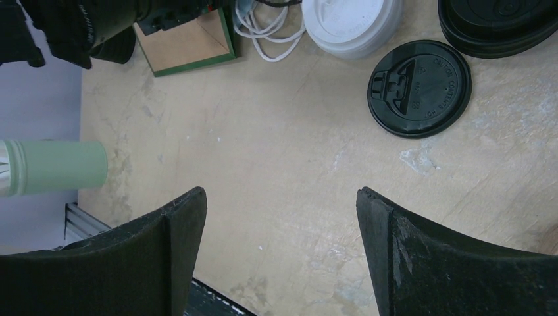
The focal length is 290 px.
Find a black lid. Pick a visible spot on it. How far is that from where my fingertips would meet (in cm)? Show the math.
Where the fingertips would meet: pixel (281, 191), depth ≈ 15.0 cm
Black lid: pixel (419, 85), depth ≈ 25.4 cm
Forward = object depth − fingertip depth = 25.4 − 15.0 = 10.4 cm
Right of the fingertips ≈ 12.3 cm
Down from the fingertips ≈ -8.4 cm
Distance = √(forward² + right² + down²) = √(10.4² + 12.3² + (-8.4)²) = 18.2 cm
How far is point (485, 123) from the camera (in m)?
0.240
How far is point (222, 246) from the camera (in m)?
0.425
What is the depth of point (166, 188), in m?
0.498
